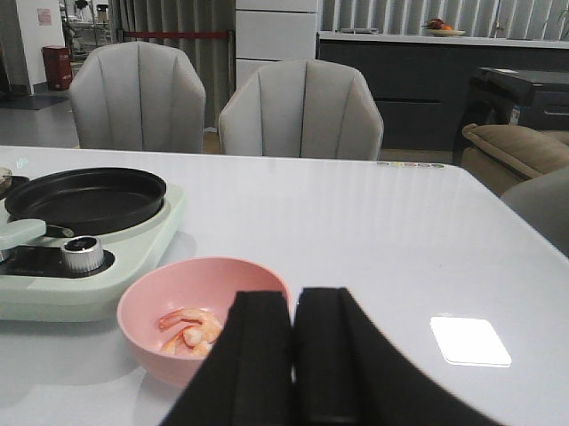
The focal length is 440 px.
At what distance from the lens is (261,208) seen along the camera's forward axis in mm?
664

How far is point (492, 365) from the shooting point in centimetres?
37.7

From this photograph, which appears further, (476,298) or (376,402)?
(476,298)

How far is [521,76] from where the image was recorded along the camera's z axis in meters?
1.83

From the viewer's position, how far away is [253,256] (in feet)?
1.73

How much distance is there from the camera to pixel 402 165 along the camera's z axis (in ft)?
2.91

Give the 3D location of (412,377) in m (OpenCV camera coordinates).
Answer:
(0.022, 0.029, 0.073)

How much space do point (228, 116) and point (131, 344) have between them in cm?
104.2

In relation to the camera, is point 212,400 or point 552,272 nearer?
point 212,400

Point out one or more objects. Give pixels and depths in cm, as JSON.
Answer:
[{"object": "round black pan", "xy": [84, 198], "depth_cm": 53.3}, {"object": "pink bowl", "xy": [170, 306], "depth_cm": 38.6}]

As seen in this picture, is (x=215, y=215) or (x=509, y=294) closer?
(x=509, y=294)

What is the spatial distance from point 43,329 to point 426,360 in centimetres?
33.9

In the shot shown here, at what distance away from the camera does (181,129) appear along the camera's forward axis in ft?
5.72

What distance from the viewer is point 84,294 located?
355mm

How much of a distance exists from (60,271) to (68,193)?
0.632 ft

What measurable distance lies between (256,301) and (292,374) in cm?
2.4

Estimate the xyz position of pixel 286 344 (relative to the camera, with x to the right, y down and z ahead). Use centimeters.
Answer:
(0.1, 2.9, 8.8)

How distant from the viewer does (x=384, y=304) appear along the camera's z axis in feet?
1.48
